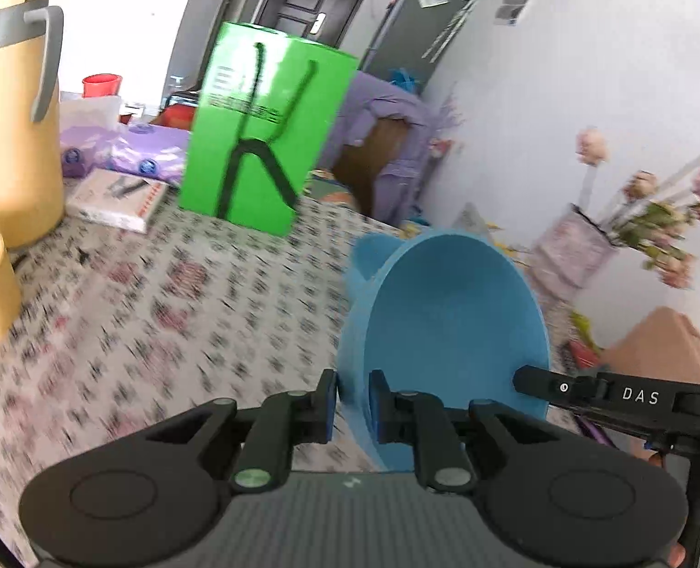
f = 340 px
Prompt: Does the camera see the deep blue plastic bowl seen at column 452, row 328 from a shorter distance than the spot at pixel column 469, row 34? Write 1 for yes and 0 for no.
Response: 1

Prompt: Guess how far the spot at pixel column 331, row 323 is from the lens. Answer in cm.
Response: 41.5 centimeters.

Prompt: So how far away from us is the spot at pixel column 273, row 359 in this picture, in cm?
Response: 34.5 centimeters.

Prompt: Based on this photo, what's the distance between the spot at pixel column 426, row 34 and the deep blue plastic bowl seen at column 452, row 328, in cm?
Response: 294.1 centimeters.

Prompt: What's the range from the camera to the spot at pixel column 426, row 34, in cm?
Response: 221.3 centimeters.

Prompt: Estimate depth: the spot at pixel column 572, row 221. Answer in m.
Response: 0.503 meters.

